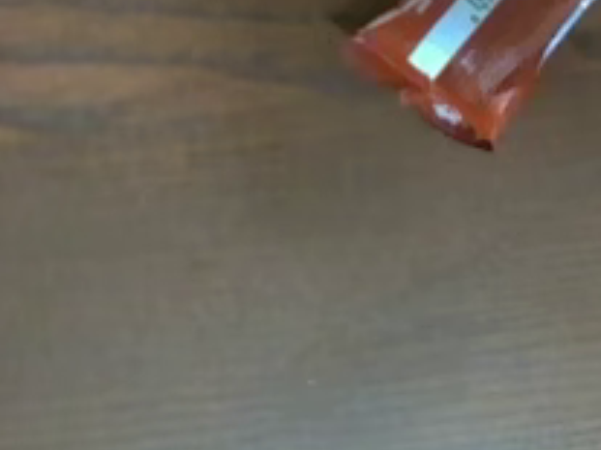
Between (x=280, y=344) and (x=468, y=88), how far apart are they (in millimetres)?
92

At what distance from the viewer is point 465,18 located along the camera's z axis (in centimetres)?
26.6

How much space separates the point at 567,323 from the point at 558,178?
0.146ft

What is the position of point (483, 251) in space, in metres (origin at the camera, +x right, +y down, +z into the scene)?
(0.055, 0.008, 0.282)

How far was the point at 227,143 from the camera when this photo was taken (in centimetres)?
29.1

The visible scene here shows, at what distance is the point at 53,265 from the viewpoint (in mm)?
290

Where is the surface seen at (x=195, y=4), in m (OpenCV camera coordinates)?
(-0.029, -0.063, 0.295)

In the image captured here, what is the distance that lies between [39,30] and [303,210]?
0.298 feet

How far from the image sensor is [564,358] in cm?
27.8

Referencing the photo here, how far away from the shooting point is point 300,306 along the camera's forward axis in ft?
0.93

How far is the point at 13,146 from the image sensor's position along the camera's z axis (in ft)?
0.97

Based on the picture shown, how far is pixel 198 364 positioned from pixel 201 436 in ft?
0.07

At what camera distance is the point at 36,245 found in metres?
0.29

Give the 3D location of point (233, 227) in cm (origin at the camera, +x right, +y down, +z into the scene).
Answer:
(-1.8, 0.1, 28.8)

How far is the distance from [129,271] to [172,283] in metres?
0.01

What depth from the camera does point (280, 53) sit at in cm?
29.2

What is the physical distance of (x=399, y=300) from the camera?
283 mm
